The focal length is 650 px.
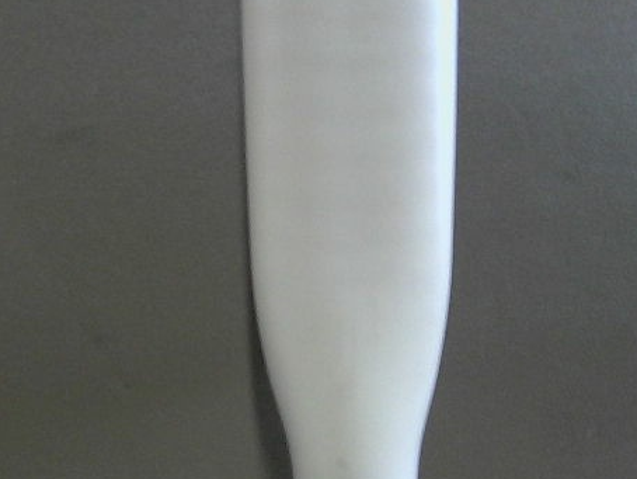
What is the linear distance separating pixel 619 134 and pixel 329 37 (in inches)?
3.60

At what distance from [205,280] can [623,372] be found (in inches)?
4.96

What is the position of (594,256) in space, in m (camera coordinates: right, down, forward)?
(0.079, 0.005, 0.191)

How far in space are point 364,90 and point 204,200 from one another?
0.059 m

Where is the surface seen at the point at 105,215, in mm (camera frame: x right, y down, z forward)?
(-61, -7, 184)

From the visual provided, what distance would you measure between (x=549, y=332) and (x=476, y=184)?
1.91 inches

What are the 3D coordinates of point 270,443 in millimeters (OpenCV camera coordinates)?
(-14, 61, 191)

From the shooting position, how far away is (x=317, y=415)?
14.0 centimetres

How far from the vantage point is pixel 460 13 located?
0.602 feet

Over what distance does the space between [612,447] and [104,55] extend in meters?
0.187

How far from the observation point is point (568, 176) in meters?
0.188

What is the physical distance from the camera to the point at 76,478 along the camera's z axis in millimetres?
190

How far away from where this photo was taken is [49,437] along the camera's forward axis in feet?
0.618

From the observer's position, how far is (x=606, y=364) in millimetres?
193

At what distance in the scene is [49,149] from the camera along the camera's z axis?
7.16 inches

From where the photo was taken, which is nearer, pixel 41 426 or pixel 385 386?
pixel 385 386

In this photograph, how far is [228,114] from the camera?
183mm

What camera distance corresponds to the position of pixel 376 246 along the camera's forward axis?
14.6 centimetres

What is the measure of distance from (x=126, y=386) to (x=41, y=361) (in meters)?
0.026

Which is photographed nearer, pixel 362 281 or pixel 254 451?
pixel 362 281
